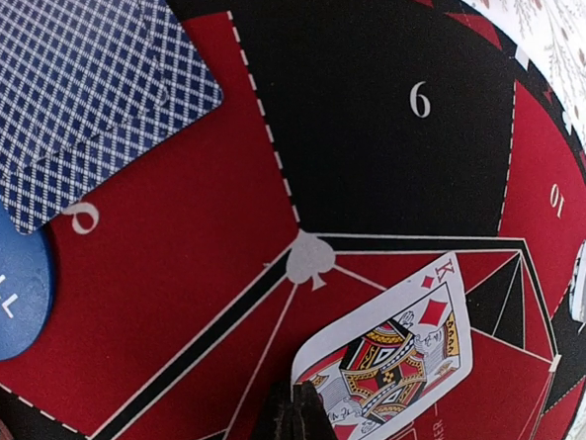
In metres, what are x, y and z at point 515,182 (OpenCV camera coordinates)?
(0.101, -0.017, 0.130)

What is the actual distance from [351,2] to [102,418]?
0.152 m

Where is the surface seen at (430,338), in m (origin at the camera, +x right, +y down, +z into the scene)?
(0.051, 0.044, 0.114)

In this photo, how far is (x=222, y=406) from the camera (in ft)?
0.287

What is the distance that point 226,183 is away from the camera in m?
0.086

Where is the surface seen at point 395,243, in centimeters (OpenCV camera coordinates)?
(3.3, 0.8, 10.5)

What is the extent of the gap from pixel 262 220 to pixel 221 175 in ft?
0.052

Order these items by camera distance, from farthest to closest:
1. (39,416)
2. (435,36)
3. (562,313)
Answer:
(562,313), (435,36), (39,416)

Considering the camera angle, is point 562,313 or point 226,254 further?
point 562,313

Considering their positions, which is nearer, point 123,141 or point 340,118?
point 123,141

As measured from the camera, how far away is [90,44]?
6.7 cm

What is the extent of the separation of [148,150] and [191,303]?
0.041 m

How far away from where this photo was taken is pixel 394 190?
104 millimetres

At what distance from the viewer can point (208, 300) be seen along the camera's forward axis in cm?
8.5

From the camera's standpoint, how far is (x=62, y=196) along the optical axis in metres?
0.068

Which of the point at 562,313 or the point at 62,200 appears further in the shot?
the point at 562,313

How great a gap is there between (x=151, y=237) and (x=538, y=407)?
0.824ft

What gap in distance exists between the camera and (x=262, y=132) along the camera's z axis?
8.8 cm

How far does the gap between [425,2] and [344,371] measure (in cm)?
14.0

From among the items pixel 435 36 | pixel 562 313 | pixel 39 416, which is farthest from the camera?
pixel 562 313

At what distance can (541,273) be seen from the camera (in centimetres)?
14.3

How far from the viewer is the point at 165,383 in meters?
0.082

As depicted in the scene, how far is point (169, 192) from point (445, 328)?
108 mm
